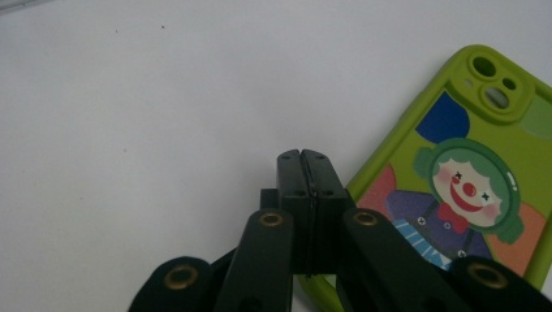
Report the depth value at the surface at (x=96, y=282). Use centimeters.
9.7 centimeters.

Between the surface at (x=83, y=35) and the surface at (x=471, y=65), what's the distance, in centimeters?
That's roughly 19.0 centimeters.

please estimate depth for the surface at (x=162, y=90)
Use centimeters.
I'd estimate 12.8 centimeters.

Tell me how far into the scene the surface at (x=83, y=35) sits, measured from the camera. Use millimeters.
About 134 millimeters.

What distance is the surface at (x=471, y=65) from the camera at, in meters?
0.139 meters or so.

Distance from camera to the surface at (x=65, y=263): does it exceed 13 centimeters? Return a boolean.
False

